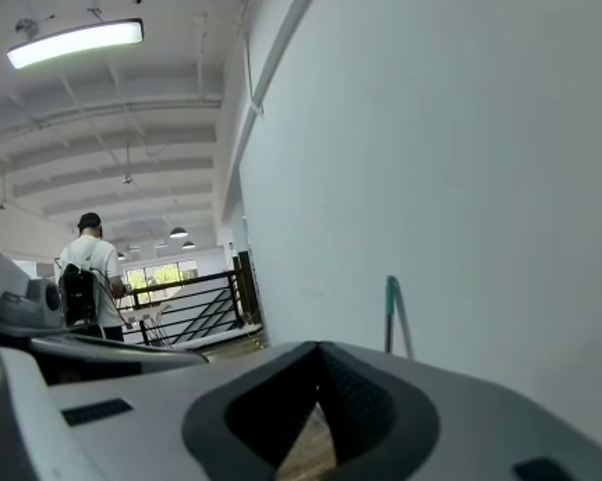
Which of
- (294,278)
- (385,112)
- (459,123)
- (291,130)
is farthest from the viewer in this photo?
(294,278)

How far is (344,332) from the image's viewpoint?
0.74 metres

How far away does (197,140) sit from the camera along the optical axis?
320.5cm

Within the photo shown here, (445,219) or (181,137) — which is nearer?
(445,219)

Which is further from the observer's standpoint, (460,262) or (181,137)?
(181,137)

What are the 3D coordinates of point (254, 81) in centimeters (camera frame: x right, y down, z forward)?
(-30.6, -97.5, 110.6)

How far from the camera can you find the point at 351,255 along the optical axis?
0.63 meters

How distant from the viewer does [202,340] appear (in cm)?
291.7

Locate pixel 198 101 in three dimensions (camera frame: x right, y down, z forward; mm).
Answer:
(-1340, -1755, 2274)

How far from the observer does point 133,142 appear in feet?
8.99

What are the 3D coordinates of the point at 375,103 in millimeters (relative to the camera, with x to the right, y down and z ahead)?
(179, -338, 443)

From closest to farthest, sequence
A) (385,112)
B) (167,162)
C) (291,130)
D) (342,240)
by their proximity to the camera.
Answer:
(385,112) < (342,240) < (291,130) < (167,162)

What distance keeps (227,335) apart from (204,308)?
2.434 feet

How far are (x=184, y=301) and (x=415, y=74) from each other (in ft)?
12.49

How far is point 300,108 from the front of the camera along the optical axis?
0.78 metres

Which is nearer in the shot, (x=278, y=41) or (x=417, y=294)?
(x=417, y=294)

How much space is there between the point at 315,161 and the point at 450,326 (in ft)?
2.15

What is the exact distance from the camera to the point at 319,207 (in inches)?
30.12

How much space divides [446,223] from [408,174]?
0.13m

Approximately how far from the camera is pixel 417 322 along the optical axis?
1.415 ft

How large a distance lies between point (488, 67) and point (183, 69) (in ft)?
9.37

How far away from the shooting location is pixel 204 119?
2.92 m

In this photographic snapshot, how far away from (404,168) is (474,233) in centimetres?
20.1
